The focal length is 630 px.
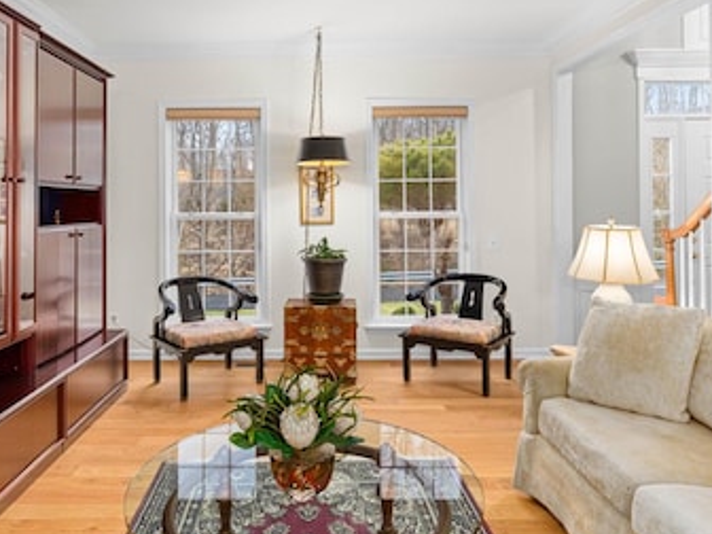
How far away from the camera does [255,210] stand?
17.1 ft

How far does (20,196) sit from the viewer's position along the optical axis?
3.00 meters

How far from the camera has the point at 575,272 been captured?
4040 millimetres

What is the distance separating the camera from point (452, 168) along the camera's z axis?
537cm

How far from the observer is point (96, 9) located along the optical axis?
13.3 ft

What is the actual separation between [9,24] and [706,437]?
3.49 m

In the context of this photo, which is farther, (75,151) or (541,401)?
(75,151)

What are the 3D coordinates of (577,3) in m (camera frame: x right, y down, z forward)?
(1.50, -1.81, 4.23)

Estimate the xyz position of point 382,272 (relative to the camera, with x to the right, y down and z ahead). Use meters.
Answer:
(0.21, 0.02, 5.40)

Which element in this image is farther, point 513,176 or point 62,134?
point 513,176

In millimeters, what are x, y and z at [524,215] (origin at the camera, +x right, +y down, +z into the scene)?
(1384, -458, 5331)

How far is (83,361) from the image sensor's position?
3.57 meters

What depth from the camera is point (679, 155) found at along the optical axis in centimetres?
538

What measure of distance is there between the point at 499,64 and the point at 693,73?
1591 mm

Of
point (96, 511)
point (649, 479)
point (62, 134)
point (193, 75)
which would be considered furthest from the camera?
point (193, 75)

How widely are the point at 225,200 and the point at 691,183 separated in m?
3.90

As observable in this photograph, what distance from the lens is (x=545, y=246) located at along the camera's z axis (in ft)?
17.6

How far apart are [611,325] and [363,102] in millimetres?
2933

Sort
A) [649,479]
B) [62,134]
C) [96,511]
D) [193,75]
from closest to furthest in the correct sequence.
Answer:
[649,479]
[96,511]
[62,134]
[193,75]

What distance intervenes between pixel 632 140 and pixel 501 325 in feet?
6.46

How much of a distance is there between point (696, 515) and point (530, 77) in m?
4.06

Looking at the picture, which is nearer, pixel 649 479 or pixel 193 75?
pixel 649 479

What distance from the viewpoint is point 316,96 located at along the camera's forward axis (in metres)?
5.08
